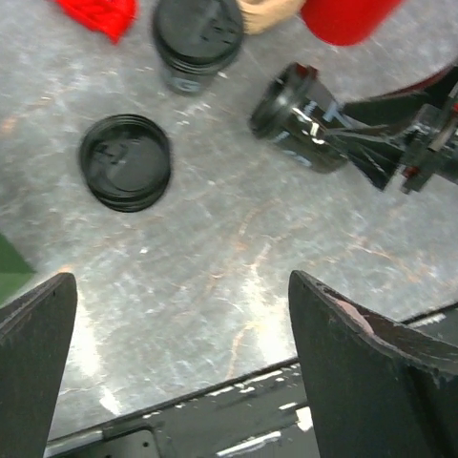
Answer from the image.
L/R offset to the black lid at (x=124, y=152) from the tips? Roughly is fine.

left: 6 centimeters

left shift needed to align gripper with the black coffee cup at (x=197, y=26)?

nope

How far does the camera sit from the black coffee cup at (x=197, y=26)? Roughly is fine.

approx. 37 centimeters

